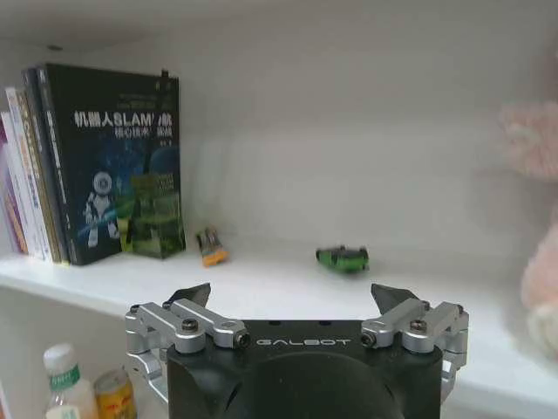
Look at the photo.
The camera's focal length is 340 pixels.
Between the surface at x=503, y=172 and the surface at x=481, y=392, what's the distance? Measure in cm. Roughly is fine. Format: JSON -> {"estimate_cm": 28}
does the surface at x=481, y=392 exceed 41 cm in distance from the camera
Format: JSON -> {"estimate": false}
i need the depth for the surface at x=503, y=172
Measure in cm. Roughly is fine. Format: JSON -> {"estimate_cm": 39}
How far into the scene is the surface at x=136, y=324, counting from the camera? Measure in cm. Roughly is fine. Format: JSON -> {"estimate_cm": 16}
